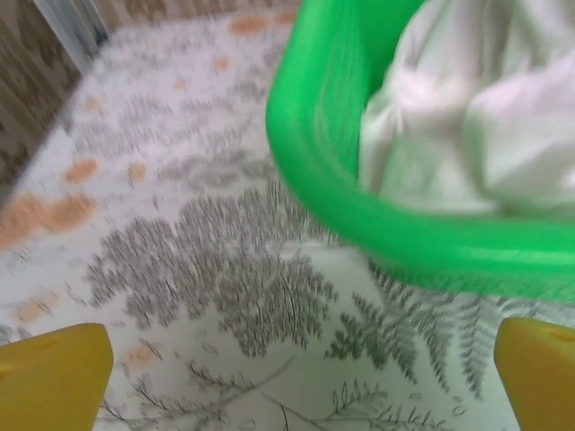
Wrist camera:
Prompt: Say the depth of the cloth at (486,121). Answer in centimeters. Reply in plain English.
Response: I'd estimate 13.2 centimetres.

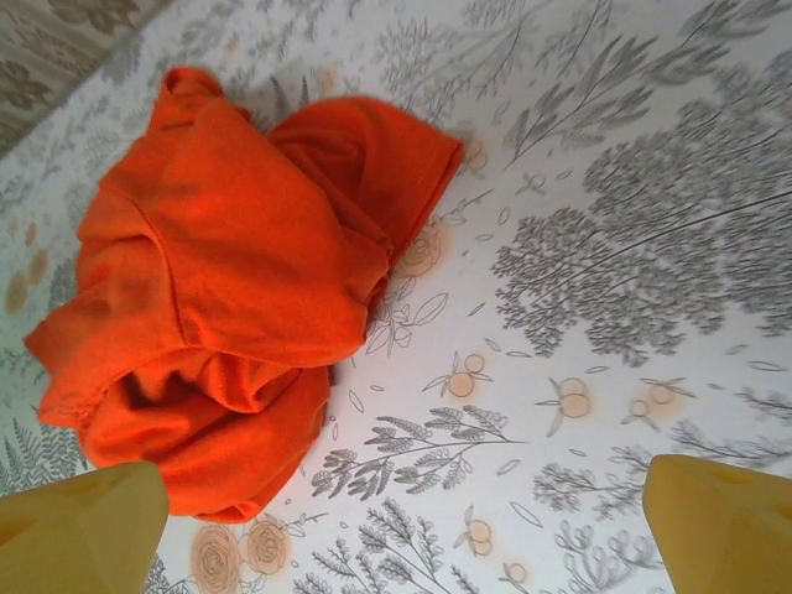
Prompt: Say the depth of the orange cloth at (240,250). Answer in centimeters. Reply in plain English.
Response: I'd estimate 20.0 centimetres.

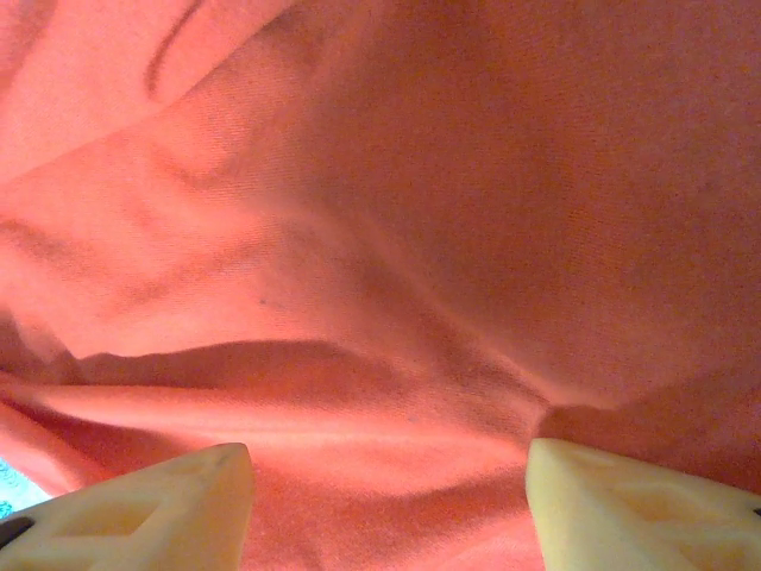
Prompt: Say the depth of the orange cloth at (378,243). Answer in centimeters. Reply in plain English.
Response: I'd estimate 10.2 centimetres.

